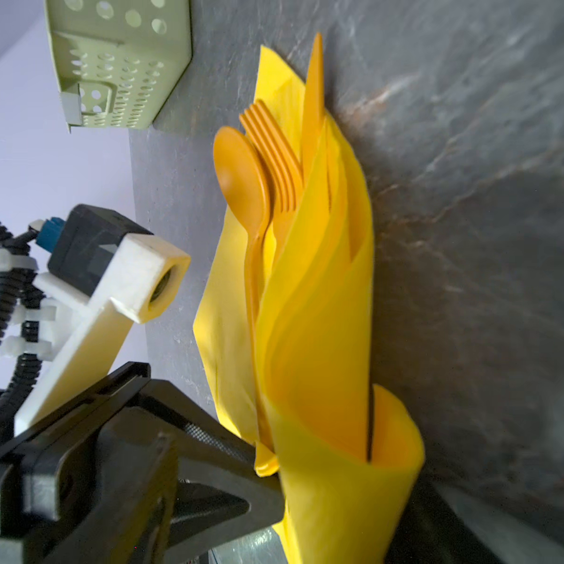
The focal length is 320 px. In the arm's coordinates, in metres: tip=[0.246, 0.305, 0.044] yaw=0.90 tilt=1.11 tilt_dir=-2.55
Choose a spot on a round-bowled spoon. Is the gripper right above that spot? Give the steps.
Round-bowled spoon: pixel (240, 167)
Spot straight below the gripper: (350, 419)
Error right in the image ≈ -0.057 m
Error up in the image ≈ 0.083 m
Image right, in the arm's axes = (cos(yaw), sin(yaw)) = (cos(0.90), sin(0.90)) = (0.622, 0.783)
Image up, in the arm's axes = (-sin(yaw), cos(yaw)) = (-0.783, 0.622)
Move = error right × image right + error up × image up = -0.057 × (0.622, 0.783) + 0.083 × (-0.783, 0.622) = (-0.100, 0.007) m
Target = tip + move = (0.246, 0.305) + (-0.100, 0.007) = (0.146, 0.312) m
Distance to move = √((-0.100)² + 0.007²) = 0.100 m
Lined up (within 0.02 m)? 0.100 ≥ 0.02, so no
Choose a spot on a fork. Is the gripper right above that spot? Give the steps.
Fork: pixel (273, 146)
Spot straight below the gripper: (350, 419)
Error right in the image ≈ -0.038 m
Error up in the image ≈ 0.088 m
Image right, in the arm's axes = (cos(yaw), sin(yaw)) = (cos(0.90), sin(0.90)) = (0.622, 0.783)
Image up, in the arm's axes = (-sin(yaw), cos(yaw)) = (-0.783, 0.622)
Move = error right × image right + error up × image up = -0.038 × (0.622, 0.783) + 0.088 × (-0.783, 0.622) = (-0.093, 0.025) m
Target = tip + move = (0.246, 0.305) + (-0.093, 0.025) = (0.153, 0.330) m
Distance to move = √((-0.093)² + 0.025²) = 0.096 m
Lined up (within 0.02 m)? 0.096 ≥ 0.02, so no
